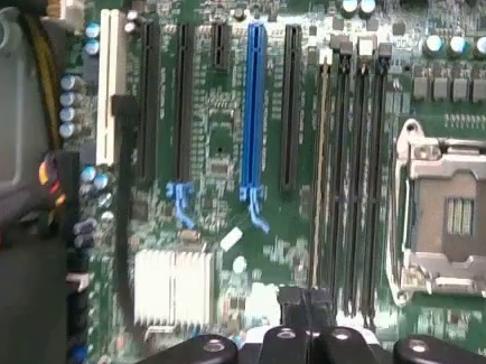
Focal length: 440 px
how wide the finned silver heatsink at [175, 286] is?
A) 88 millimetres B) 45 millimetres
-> B
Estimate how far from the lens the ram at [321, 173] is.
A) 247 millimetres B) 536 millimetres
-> A
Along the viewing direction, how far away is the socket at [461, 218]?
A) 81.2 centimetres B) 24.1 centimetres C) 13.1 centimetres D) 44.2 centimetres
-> B
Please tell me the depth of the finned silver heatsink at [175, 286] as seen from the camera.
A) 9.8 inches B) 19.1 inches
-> A
